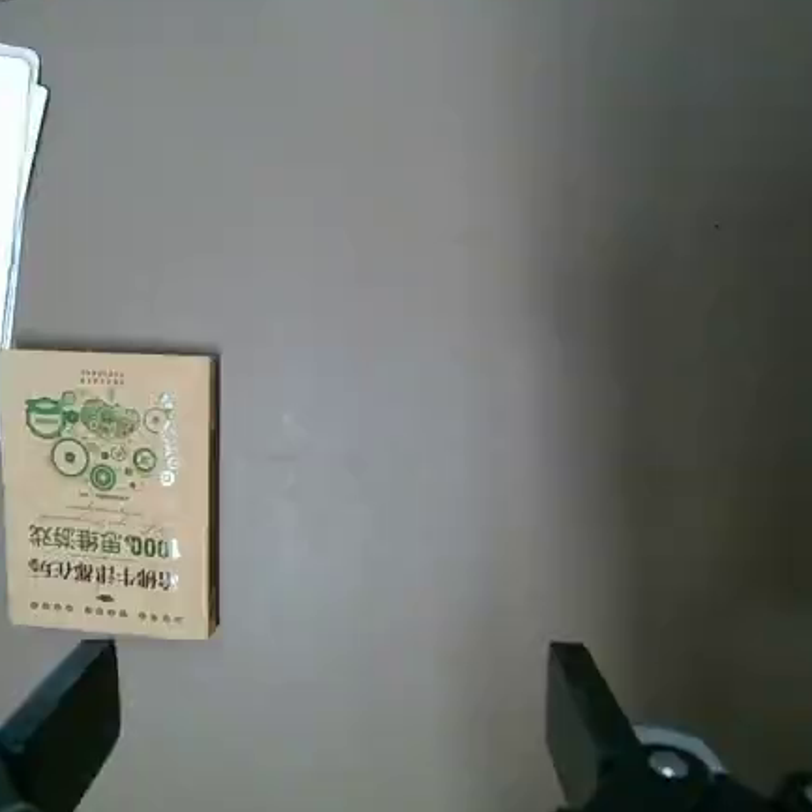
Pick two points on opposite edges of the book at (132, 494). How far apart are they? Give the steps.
Physical size ≈ 17.4 cm
Edge pixels: (3, 495), (214, 494)
Apparent size = √((214 − 3)² + (495 − 494)²) = 211 px
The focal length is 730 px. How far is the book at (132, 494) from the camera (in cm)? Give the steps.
Depth = focal length × physical size / apparent size = 730 × 17.4 / 211 = 60.2 cm
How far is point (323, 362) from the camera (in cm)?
56.0
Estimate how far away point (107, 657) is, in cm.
13.6
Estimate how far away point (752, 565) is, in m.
0.557
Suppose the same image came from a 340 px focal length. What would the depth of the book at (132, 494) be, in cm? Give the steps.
Depth = focal length × physical size / apparent size = 340 × 17.4 / 211 = 28.0 cm
